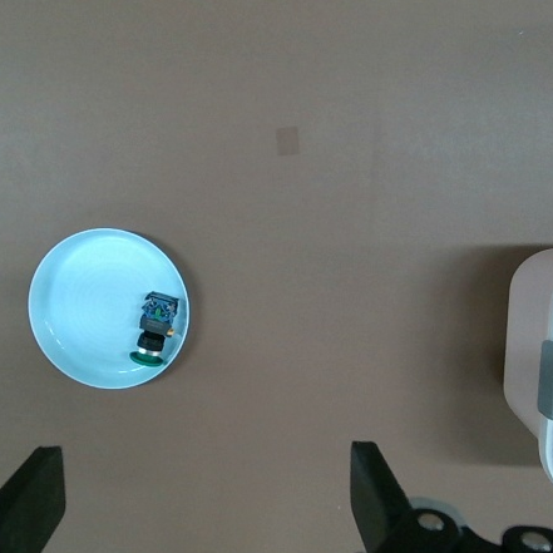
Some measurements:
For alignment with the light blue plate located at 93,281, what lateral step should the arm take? Left by 16.0 centimetres
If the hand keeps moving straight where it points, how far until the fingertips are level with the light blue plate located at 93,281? 39.7 centimetres
